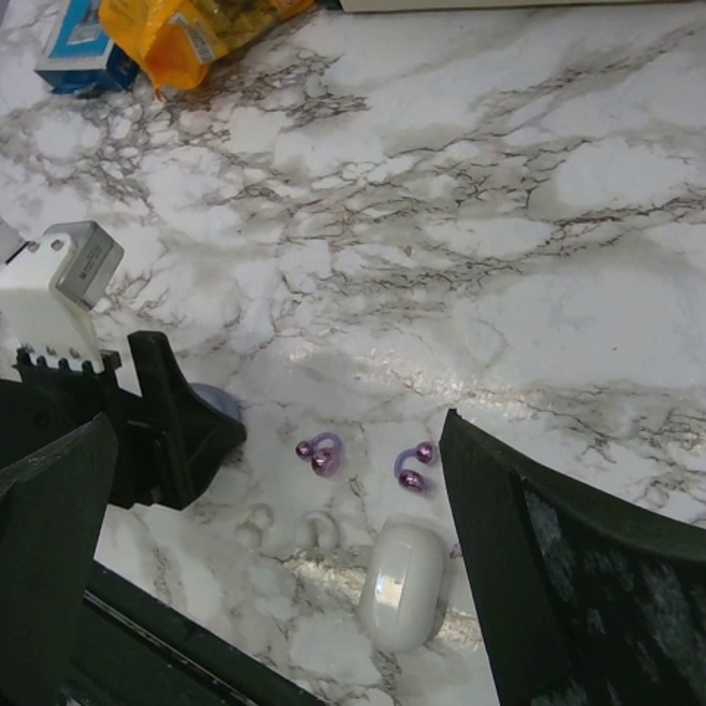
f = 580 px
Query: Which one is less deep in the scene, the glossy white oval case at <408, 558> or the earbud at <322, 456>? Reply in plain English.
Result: That would be the glossy white oval case.
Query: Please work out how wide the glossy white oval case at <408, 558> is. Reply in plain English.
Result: About 3.8 cm.
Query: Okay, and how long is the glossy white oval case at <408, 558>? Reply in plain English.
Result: My estimate is 6.6 cm.
